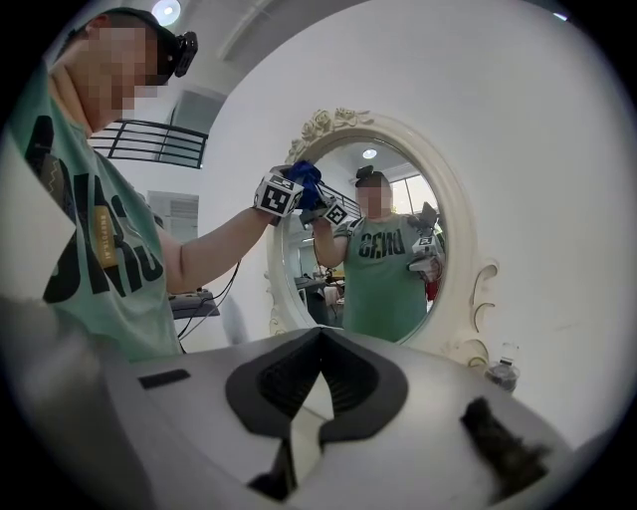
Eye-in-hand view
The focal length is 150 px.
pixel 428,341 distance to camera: 0.211 meters
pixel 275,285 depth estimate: 0.454 meters
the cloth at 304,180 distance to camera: 0.400 meters
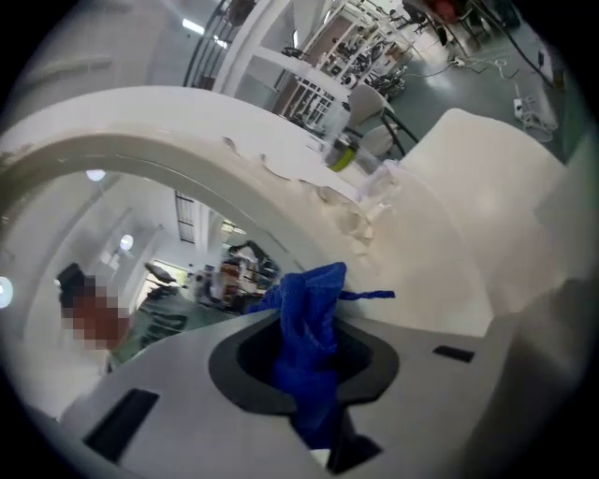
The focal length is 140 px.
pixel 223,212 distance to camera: 0.166 meters
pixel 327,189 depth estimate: 0.247 meters
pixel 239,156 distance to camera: 0.161 meters
